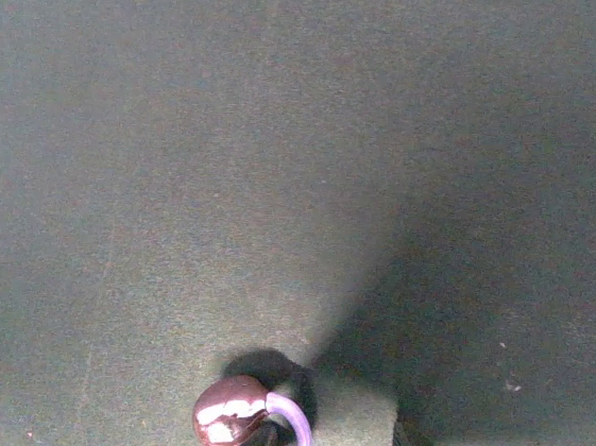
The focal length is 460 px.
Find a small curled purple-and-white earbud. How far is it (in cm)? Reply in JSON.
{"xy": [232, 409], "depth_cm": 11.5}
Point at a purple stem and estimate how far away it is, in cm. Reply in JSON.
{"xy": [282, 406], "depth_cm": 11.4}
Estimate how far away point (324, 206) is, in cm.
11.0
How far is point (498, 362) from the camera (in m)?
0.103
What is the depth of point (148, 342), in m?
0.124
